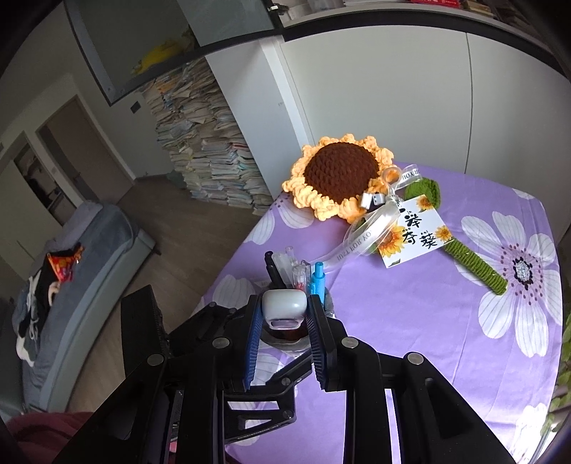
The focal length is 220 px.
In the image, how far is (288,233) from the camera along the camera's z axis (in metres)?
0.376

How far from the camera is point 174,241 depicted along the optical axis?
4.666 feet

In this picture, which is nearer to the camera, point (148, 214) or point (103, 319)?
point (103, 319)

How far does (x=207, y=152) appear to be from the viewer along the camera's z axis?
1090 mm

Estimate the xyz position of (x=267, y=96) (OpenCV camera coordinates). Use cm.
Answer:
(-4.9, -45.3, 56.8)

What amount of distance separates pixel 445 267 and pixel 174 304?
118.5 cm

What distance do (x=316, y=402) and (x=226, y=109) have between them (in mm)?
972

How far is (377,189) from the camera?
0.992 ft

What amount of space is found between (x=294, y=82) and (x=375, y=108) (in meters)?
0.255

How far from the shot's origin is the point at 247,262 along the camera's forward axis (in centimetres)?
36.2

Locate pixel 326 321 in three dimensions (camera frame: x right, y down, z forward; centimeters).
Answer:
(1.9, 3.4, 9.2)

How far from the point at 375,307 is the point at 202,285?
0.993 meters

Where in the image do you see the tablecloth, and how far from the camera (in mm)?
(410, 303), 233 mm

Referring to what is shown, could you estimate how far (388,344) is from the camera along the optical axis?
213mm

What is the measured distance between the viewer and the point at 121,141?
7.392 ft

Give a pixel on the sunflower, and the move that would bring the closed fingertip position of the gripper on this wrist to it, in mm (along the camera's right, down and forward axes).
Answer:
(339, 175), offset (86, -144, 196)

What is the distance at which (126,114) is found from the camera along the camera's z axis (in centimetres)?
166.2

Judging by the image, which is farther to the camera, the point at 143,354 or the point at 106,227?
the point at 106,227

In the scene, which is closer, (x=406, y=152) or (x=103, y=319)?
(x=406, y=152)
